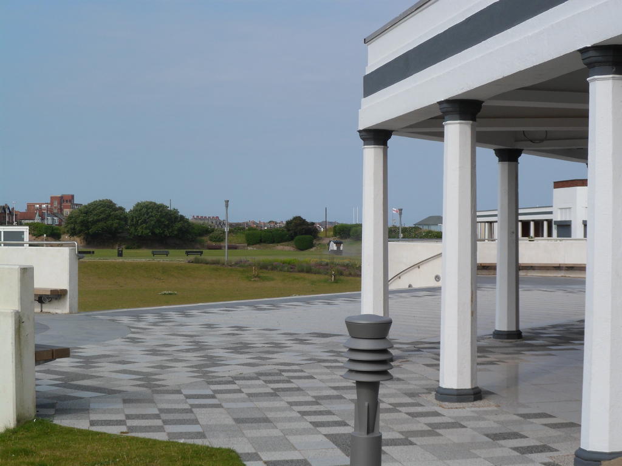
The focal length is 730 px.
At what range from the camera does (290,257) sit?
54.1m

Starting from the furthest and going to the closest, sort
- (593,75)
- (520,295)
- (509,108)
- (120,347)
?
1. (520,295)
2. (120,347)
3. (509,108)
4. (593,75)

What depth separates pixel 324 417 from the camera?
293 inches

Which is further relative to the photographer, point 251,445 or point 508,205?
point 508,205

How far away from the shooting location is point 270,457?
6.03m

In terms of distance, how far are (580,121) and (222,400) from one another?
7126mm

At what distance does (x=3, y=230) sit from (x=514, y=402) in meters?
17.4

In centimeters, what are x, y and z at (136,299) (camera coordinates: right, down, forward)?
(-611, 234, 2547)

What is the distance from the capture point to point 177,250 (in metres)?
77.2

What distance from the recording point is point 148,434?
21.9 feet

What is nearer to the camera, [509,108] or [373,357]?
[373,357]

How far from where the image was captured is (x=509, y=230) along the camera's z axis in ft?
41.6

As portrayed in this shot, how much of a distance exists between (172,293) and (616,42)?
79.4ft

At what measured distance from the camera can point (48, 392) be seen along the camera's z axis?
335 inches

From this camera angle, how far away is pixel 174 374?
9.91 m

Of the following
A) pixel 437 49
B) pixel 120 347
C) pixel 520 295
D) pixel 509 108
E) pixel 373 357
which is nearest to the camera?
pixel 373 357

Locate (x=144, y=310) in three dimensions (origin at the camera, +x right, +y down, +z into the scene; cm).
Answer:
(-435, 204, 1900)

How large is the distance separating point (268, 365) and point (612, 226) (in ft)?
20.2

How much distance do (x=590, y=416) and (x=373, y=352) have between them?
90.2 inches

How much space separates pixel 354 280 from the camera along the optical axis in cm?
3684

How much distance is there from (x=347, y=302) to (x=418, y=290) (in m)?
4.69

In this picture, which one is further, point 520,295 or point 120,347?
point 520,295

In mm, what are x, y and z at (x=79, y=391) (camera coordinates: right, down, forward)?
(-2761, 1890, 8664)
